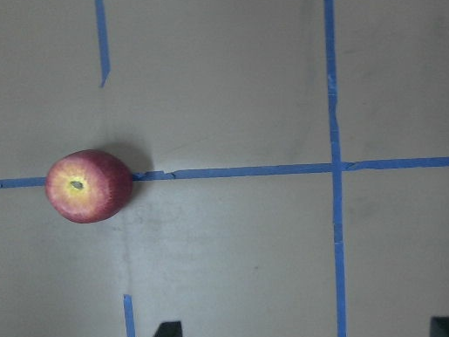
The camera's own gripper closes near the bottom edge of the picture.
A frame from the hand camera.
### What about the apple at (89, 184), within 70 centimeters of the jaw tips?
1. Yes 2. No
1.

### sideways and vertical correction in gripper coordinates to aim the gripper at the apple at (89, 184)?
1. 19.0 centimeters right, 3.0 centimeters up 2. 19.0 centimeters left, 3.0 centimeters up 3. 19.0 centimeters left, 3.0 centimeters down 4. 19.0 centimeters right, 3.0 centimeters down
2.

